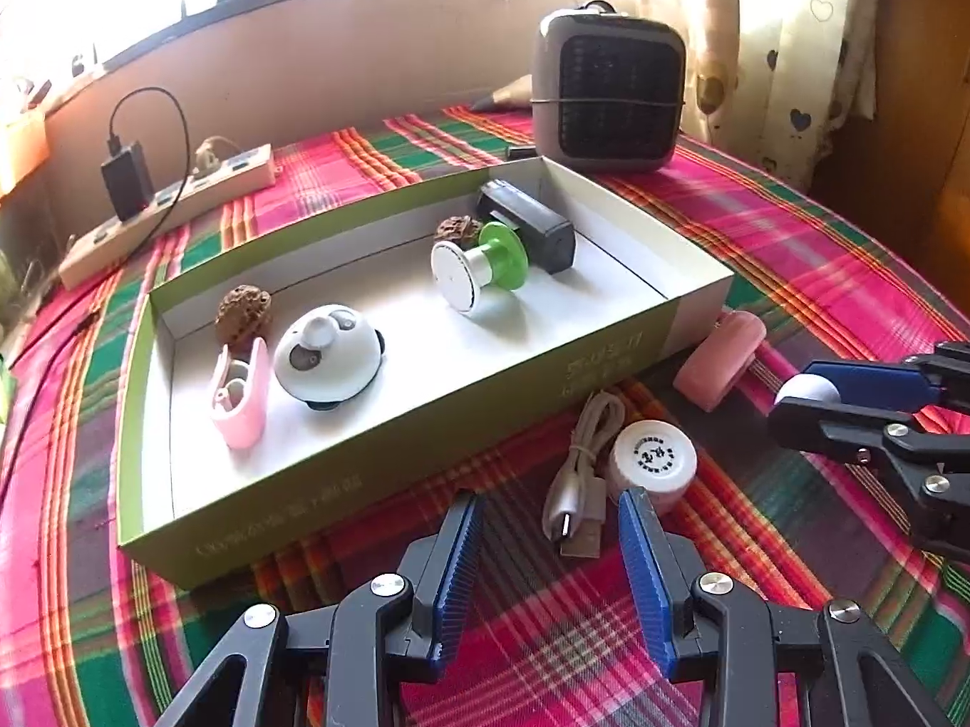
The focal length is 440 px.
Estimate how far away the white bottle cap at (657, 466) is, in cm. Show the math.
Actual size ≈ 2.7 cm
Edges: (610, 451), (692, 478)
Apparent size = √((692 - 610)² + (478 - 451)²) = 86 px
Depth = focal length × actual size / apparent size = 440 × 2.7 / 86 = 13.8 cm
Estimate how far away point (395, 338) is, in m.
0.180
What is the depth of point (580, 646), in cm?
10.8
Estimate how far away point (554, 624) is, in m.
0.112
